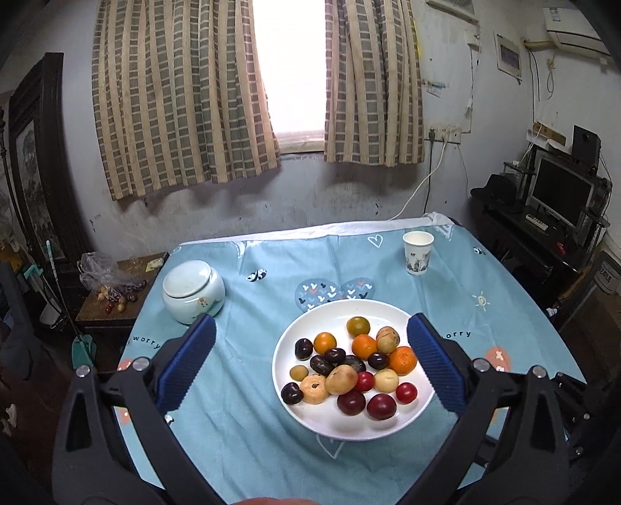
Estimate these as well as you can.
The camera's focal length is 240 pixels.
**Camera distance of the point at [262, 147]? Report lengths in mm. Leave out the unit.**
893

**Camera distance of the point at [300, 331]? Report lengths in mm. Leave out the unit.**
382

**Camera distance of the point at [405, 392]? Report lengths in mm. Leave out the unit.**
263

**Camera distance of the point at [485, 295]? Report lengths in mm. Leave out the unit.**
407

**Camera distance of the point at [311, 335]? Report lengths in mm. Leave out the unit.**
383

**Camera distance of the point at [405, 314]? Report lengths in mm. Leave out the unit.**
379

